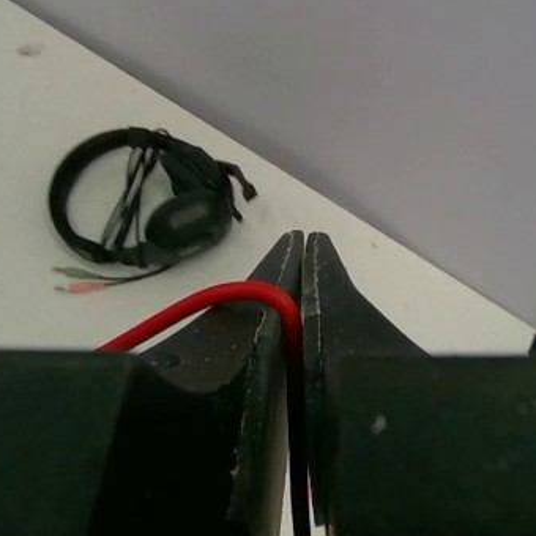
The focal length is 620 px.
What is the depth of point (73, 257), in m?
0.637
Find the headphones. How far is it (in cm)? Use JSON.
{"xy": [193, 221], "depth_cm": 61.6}
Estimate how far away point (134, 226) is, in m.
0.669
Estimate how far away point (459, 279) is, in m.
0.731
